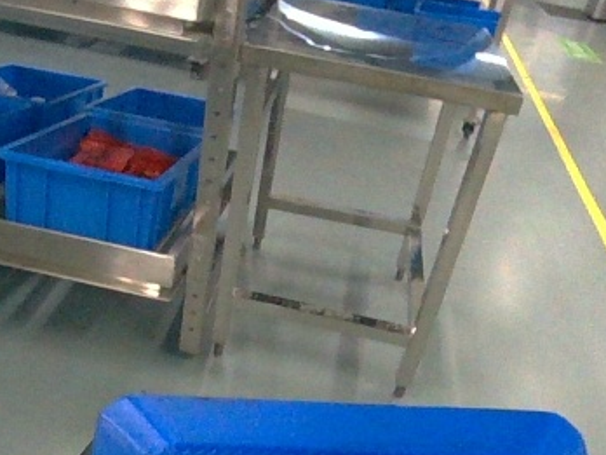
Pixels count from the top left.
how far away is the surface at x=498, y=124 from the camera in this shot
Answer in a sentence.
From the viewpoint of this photo, the surface at x=498, y=124 is 142.0 cm away.

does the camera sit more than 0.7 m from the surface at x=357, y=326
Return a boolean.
true

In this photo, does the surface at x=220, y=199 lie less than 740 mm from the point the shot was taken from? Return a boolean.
false

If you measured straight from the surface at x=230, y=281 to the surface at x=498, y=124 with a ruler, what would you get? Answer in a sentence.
distance from the surface at x=230, y=281 to the surface at x=498, y=124 is roughly 68.3 cm

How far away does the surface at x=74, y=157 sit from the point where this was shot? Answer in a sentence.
The surface at x=74, y=157 has a depth from the camera of 173.2 cm.

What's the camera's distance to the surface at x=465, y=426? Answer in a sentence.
The surface at x=465, y=426 has a depth from the camera of 6.9 cm.

